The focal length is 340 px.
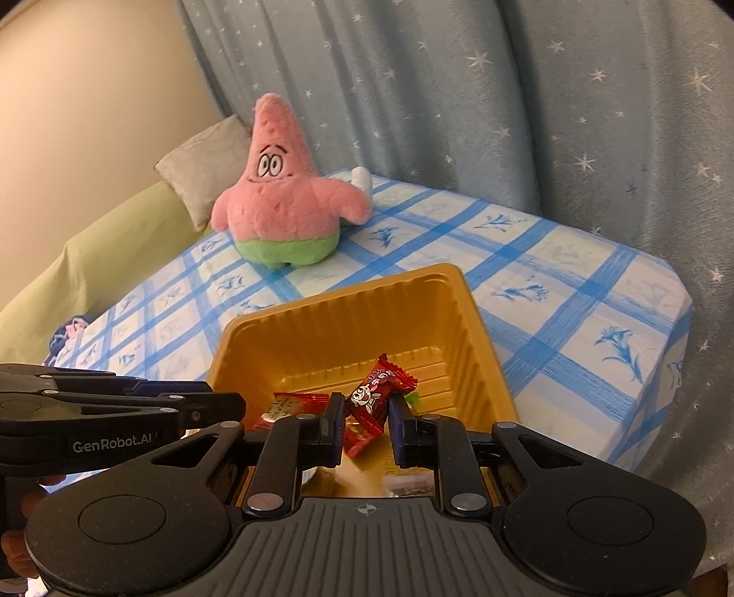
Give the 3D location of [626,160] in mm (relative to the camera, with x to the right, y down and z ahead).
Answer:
(334, -185, 331)

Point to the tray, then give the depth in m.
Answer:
[479,350], 0.202 m

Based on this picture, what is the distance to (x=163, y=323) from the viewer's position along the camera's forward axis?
50.1cm

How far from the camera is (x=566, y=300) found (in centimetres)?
29.8

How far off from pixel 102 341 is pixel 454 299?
0.654 meters

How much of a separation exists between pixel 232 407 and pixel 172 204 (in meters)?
1.425

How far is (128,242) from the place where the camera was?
1.216 m

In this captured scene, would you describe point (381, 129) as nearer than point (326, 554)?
No

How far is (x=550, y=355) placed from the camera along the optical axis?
0.257 metres

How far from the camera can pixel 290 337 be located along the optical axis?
303 millimetres

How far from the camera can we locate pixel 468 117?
43.1cm

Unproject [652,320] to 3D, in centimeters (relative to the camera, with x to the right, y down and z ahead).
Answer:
(26.7, 1.6, 24.2)

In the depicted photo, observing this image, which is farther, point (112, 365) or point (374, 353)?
point (112, 365)

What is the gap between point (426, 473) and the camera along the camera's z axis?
192mm

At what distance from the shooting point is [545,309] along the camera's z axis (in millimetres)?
298

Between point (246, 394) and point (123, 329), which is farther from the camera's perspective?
point (123, 329)

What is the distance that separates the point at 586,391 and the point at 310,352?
237 mm

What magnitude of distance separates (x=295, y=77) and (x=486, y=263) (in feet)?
2.665
